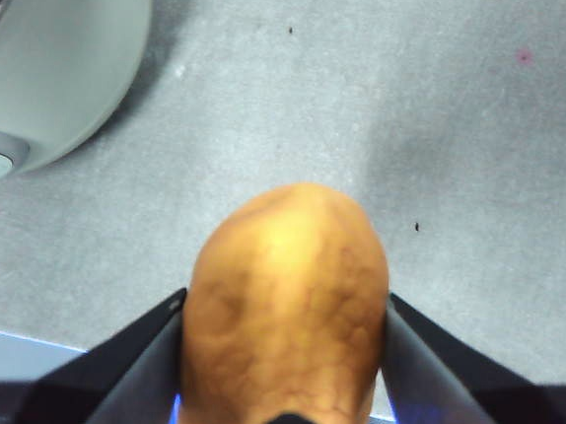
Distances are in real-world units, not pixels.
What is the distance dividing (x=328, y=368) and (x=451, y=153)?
0.243 m

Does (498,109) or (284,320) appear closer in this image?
(284,320)

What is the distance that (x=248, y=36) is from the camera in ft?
1.074

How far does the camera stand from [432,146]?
11.92 inches

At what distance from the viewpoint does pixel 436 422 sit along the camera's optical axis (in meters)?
0.090

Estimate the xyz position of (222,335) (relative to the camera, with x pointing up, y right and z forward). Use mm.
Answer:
(-26, -13, 95)

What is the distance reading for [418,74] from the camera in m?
0.307

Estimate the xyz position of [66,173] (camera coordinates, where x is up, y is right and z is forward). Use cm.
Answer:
(3.0, -16.5, 34.1)

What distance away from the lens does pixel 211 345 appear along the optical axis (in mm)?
96

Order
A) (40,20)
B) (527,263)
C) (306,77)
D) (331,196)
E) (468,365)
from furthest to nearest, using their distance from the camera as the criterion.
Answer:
(306,77)
(527,263)
(40,20)
(331,196)
(468,365)

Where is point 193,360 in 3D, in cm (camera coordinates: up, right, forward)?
(-3.4, -2.0, 10.1)

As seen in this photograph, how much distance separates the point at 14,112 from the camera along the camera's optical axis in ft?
0.808

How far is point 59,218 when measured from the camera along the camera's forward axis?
34.0 centimetres

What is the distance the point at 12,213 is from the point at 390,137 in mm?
291

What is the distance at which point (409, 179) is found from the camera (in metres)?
0.304

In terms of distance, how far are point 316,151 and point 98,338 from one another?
210mm

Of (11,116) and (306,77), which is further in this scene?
(306,77)

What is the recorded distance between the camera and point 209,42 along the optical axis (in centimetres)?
33.2

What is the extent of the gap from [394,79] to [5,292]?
1.082 feet

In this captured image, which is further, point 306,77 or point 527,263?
point 306,77

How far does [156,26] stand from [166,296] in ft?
0.667

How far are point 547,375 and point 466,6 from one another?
0.249 meters

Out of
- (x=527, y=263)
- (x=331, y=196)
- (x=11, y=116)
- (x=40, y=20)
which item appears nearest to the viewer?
(x=331, y=196)
